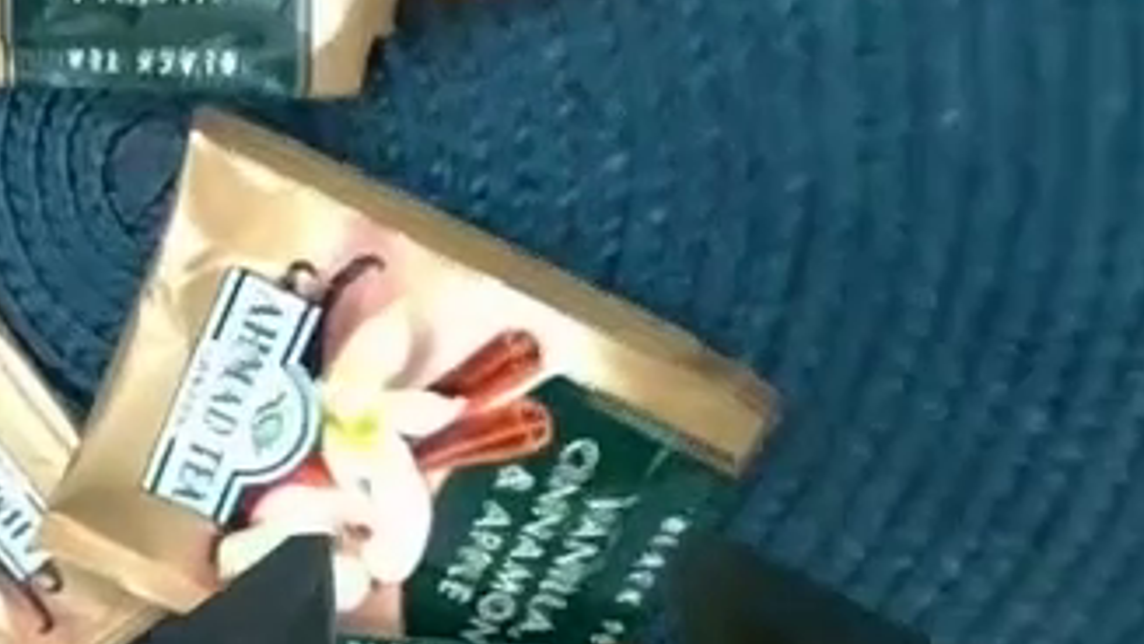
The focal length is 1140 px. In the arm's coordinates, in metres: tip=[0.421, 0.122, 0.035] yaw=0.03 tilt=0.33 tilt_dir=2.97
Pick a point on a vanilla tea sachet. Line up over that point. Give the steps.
Vanilla tea sachet: at (400, 456)
Where the gripper would land: (589, 465)
Gap right in the picture ≈ -0.023 m
Gap up in the picture ≈ 0.000 m
Picture right, in the arm's axes = (cos(yaw), sin(yaw)) = (cos(0.03), sin(0.03)) = (1.000, 0.030)
Picture up, in the arm's axes = (-sin(yaw), cos(yaw)) = (-0.030, 1.000)
Move = gap right × picture right + gap up × picture up = -0.023 × (1.000, 0.030) + 0.000 × (-0.030, 1.000) = (-0.023, -0.001) m
New position = tip + move = (0.421, 0.122) + (-0.023, -0.001) = (0.398, 0.121) m
Distance to move = √((-0.023)² + (-0.001)²) = 0.023 m
Lined up already (within 0.02 m)? 0.023 ≥ 0.02, so no
